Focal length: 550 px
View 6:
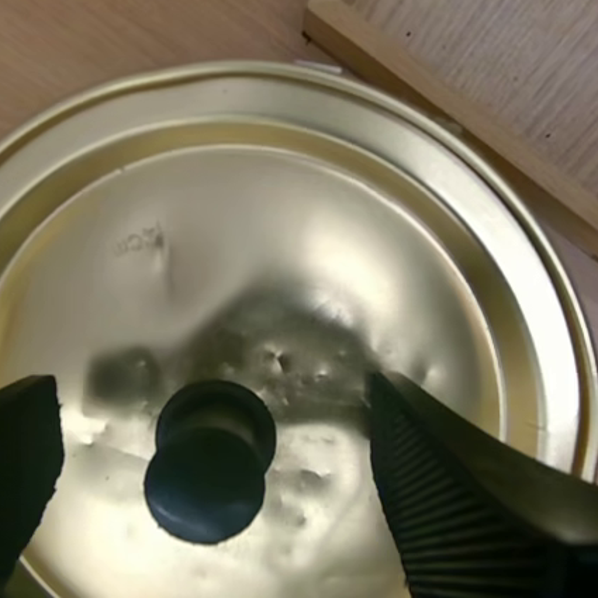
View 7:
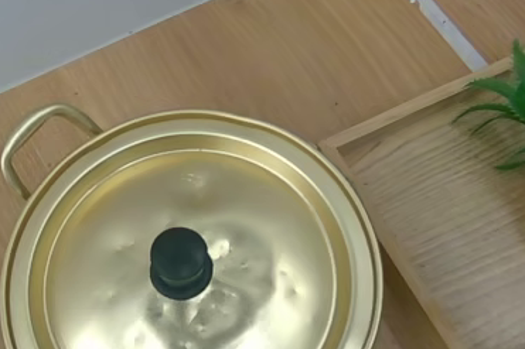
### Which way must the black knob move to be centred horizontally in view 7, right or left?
right

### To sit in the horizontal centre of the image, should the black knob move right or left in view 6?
right

